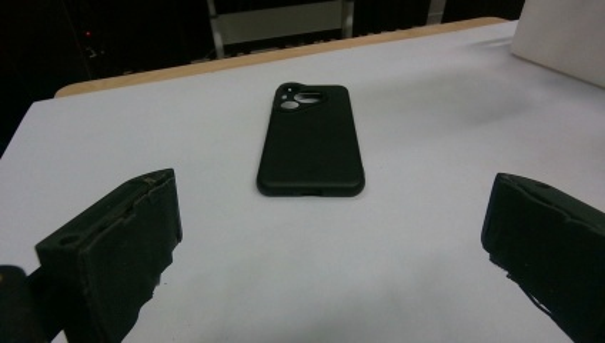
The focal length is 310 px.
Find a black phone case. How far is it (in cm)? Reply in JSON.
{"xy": [311, 166], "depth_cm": 23.1}
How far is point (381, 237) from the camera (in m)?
0.19
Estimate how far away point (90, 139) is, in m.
0.28
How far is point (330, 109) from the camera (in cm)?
29.4
